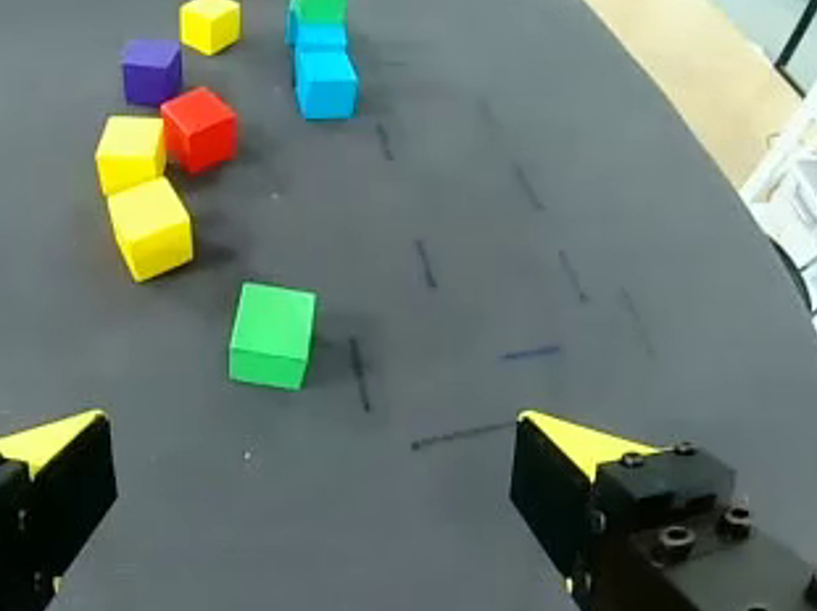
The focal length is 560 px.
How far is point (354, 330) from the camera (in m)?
0.248
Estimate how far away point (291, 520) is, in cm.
18.9
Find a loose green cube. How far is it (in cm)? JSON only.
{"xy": [278, 333], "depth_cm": 20.7}
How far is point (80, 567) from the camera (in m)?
0.163
